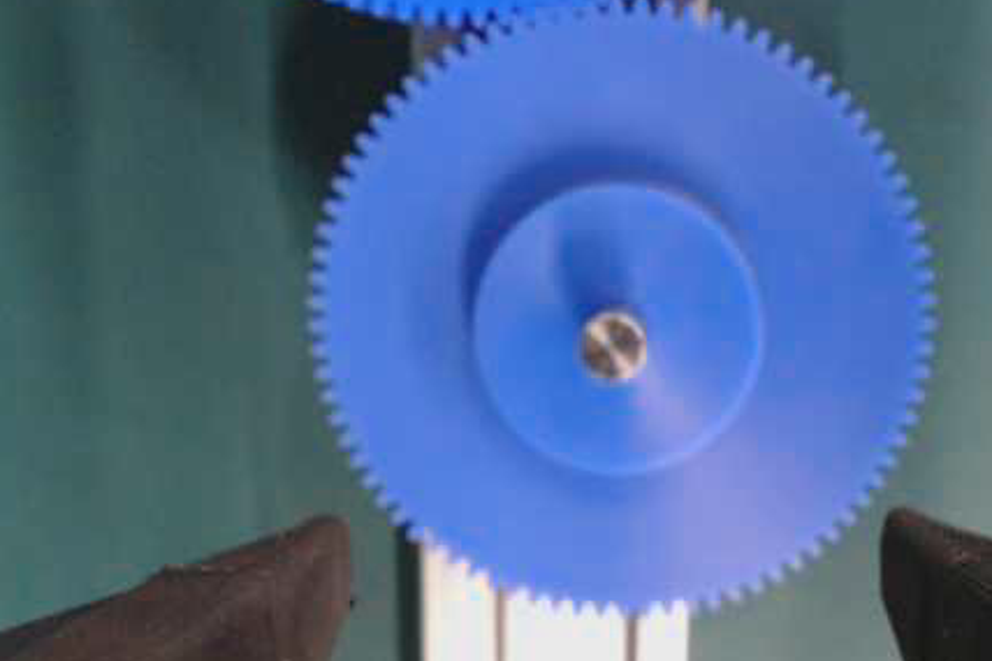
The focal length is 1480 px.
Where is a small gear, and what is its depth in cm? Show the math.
Position in the image: (624, 258)
Edges: (313, 280), (927, 338)
Size in the image = √((927 - 313)² + (338 - 280)²) = 617 px
Real size ≈ 11.8 cm
Distance from the camera = focal length · real size / size in the image = 1480 · 11.8 / 617 = 28.3 cm
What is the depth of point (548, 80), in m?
0.273
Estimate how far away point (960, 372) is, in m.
0.337
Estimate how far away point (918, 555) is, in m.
0.147
